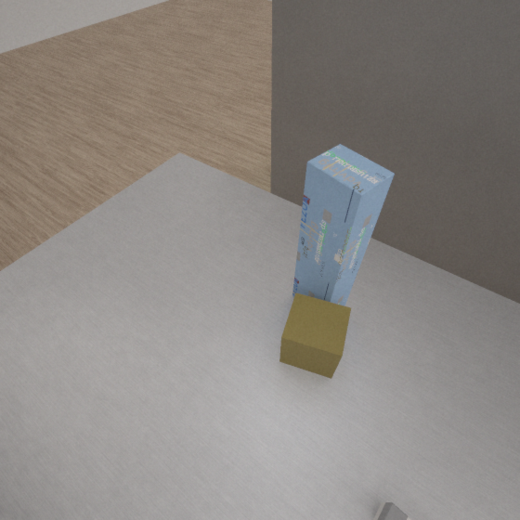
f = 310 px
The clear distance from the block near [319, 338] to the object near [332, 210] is 0.6 cm.
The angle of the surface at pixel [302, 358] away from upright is 0 degrees.
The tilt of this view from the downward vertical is 39 degrees.
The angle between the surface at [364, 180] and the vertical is 90 degrees.
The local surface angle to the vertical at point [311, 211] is 0 degrees.
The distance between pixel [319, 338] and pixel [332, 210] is 13.3 cm.
